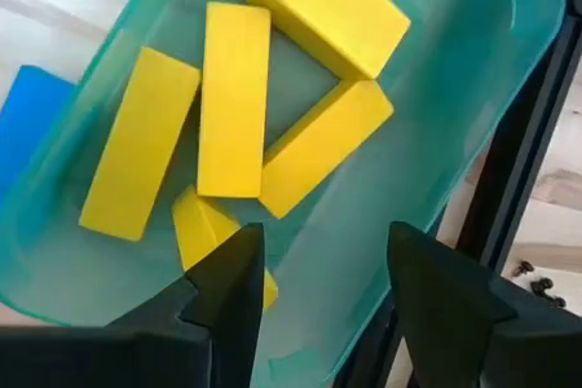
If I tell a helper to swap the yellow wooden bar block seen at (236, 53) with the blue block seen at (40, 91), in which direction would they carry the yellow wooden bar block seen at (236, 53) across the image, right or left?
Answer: Left.
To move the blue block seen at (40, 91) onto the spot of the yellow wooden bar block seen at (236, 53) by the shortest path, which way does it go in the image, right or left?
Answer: Right.
